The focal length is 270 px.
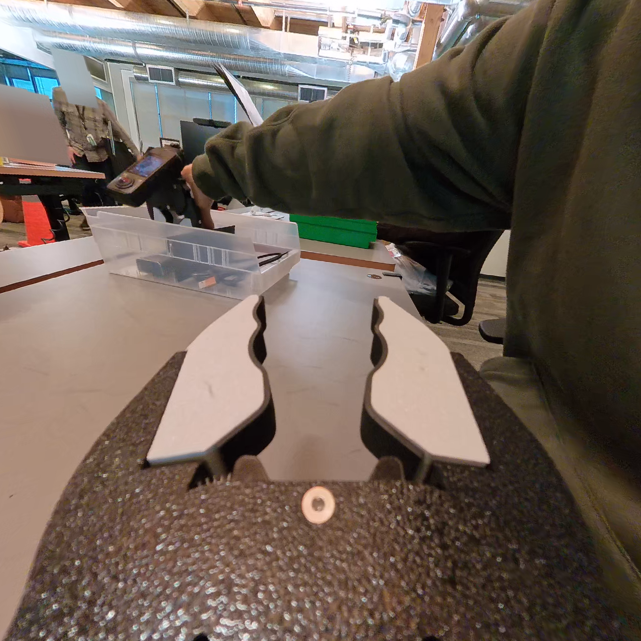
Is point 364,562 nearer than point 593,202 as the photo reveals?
Yes

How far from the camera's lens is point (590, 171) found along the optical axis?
175 millimetres

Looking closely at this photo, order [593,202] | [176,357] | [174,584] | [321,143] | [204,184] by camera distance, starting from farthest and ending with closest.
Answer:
[204,184], [321,143], [593,202], [176,357], [174,584]

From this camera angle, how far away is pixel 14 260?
0.458m

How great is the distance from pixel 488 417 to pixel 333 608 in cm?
5.4

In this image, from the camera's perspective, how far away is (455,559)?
0.043 m

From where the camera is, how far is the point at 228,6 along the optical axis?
13.549 ft

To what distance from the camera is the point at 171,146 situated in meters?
0.417

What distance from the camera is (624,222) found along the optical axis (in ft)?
0.508

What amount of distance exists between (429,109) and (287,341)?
0.286 m

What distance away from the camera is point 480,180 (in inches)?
10.98

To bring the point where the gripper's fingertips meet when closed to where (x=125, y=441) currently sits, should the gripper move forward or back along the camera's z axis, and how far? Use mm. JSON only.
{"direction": "back", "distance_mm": 80}

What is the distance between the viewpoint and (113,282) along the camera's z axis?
0.428m

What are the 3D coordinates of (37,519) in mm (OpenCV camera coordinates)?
(-149, 105, 142)

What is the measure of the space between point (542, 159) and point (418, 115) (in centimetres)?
12.6

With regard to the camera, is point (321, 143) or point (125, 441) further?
point (321, 143)

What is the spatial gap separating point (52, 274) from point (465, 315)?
1.327 meters

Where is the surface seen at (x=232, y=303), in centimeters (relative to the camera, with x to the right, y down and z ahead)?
(-13.5, -2.6, 41.0)

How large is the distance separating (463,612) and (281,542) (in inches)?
1.09

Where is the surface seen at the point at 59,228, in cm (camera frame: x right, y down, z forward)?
(-182.9, -64.7, 188.5)

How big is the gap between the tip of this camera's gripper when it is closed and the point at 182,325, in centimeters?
25.9

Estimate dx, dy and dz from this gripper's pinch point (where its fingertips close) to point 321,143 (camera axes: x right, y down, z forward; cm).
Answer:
(0.2, -20.1, 17.9)

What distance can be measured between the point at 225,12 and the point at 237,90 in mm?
5238

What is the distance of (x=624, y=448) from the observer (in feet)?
0.581

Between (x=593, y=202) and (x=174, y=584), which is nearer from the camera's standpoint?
(x=174, y=584)

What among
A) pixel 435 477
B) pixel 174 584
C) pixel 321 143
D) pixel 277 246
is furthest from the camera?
pixel 277 246

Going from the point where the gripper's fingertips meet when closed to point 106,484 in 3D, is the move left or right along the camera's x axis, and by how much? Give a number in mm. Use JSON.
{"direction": "left", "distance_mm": 44}
